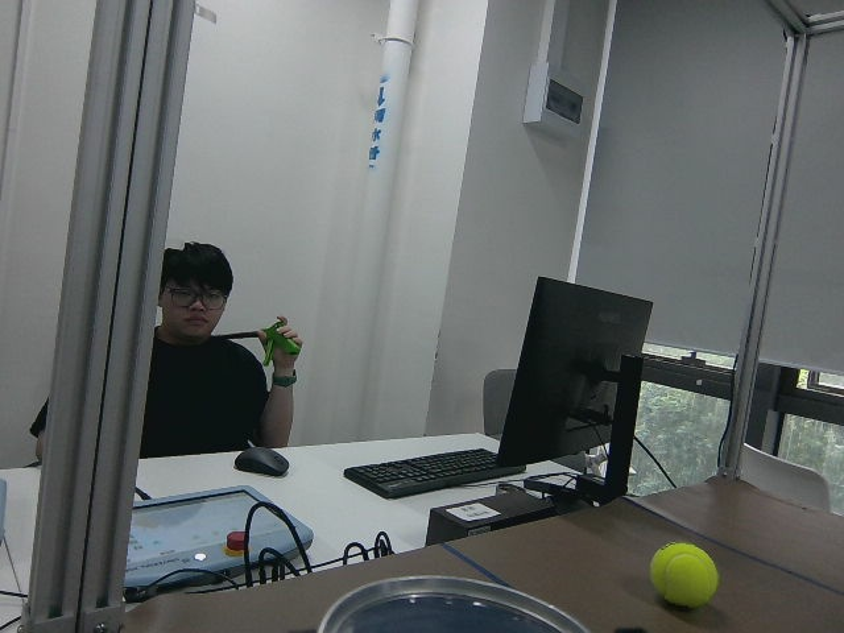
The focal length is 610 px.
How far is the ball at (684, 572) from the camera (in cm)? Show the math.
Actual span ≈ 6.3 cm
Edge pixels: (684, 543), (684, 605)
Span in the image = 605 − 543 = 62 px
Depth = focal length × actual span ÷ span in the image = 610 × 6.3 ÷ 62 = 62.0 cm
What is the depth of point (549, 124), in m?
2.606
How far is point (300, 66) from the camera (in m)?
2.533
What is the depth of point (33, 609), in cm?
43.8
